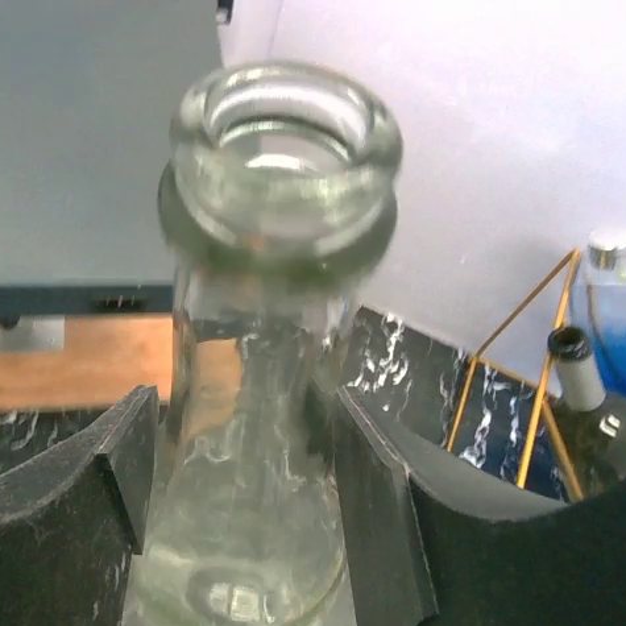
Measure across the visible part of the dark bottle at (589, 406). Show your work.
Actual size: about 5.1 cm
Opposite edges: (556, 419), (620, 395)
Size in pixels = sqrt((620 - 556)^2 + (419 - 395)^2) = 68 px
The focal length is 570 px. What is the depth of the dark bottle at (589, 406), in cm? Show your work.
Distance = focal length * actual size / size in pixels = 570 * 5.1 / 68 = 42.8 cm
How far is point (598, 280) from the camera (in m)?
0.456
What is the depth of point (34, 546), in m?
0.065
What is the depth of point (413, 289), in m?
0.659
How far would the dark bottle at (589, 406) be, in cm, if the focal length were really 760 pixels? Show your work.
Distance = focal length * actual size / size in pixels = 760 * 5.1 / 68 = 57.0 cm
